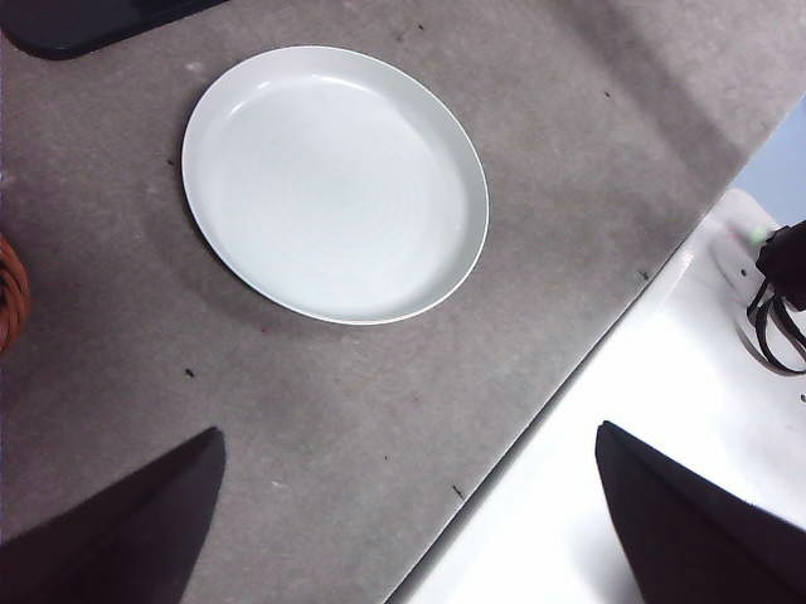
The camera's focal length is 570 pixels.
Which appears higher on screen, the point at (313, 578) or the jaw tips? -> the jaw tips
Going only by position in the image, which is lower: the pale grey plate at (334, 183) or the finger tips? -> the finger tips
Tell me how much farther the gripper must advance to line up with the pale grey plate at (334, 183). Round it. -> 26 cm
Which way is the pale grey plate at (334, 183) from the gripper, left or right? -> left
